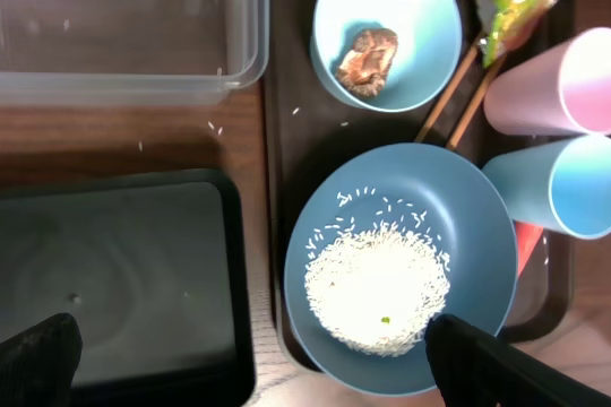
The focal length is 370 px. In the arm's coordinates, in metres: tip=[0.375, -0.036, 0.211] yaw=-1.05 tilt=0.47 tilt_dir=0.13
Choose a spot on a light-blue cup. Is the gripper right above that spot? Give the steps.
Light-blue cup: pixel (568, 193)
Going straight down, the gripper lands at: (205, 238)
Error right in the image ≈ 0.288 m
Error up in the image ≈ 0.039 m
Image right, in the arm's axes = (cos(yaw), sin(yaw)) = (cos(-1.05), sin(-1.05)) = (0.498, -0.867)
Image up, in the arm's axes = (-sin(yaw), cos(yaw)) = (0.867, 0.498)
Move = error right × image right + error up × image up = 0.288 × (0.498, -0.867) + 0.039 × (0.867, 0.498) = (0.177, -0.230) m
New position = tip + move = (0.375, -0.036) + (0.177, -0.230) = (0.552, -0.266) m
Length of the move = √(0.177² + (-0.230)²) = 0.290 m
Lined up (within 0.02 m)? 0.290 ≥ 0.02, so no
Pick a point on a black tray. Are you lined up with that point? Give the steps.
Black tray: pixel (111, 250)
Going straight down, the gripper lands at: (205, 238)
Error right in the image ≈ -0.074 m
Error up in the image ≈ -0.009 m
Image right, in the arm's axes = (cos(yaw), sin(yaw)) = (cos(-1.05), sin(-1.05)) = (0.498, -0.867)
Image up, in the arm's axes = (-sin(yaw), cos(yaw)) = (0.867, 0.498)
Move = error right × image right + error up × image up = -0.074 × (0.498, -0.867) + (-0.009) × (0.867, 0.498) = (-0.045, 0.060) m
New position = tip + move = (0.375, -0.036) + (-0.045, 0.060) = (0.330, 0.024) m
Length of the move = √((-0.045)² + 0.060²) = 0.075 m
Lined up (within 0.02 m)? 0.075 ≥ 0.02, so no
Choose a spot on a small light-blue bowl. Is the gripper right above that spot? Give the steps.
Small light-blue bowl: pixel (423, 20)
Going straight down, the gripper lands at: (205, 238)
Error right in the image ≈ 0.177 m
Error up in the image ≈ 0.181 m
Image right, in the arm's axes = (cos(yaw), sin(yaw)) = (cos(-1.05), sin(-1.05)) = (0.498, -0.867)
Image up, in the arm's axes = (-sin(yaw), cos(yaw)) = (0.867, 0.498)
Move = error right × image right + error up × image up = 0.177 × (0.498, -0.867) + 0.181 × (0.867, 0.498) = (0.245, -0.063) m
New position = tip + move = (0.375, -0.036) + (0.245, -0.063) = (0.620, -0.099) m
Length of the move = √(0.245² + (-0.063)²) = 0.253 m
Lined up (within 0.02 m)? 0.253 ≥ 0.02, so no
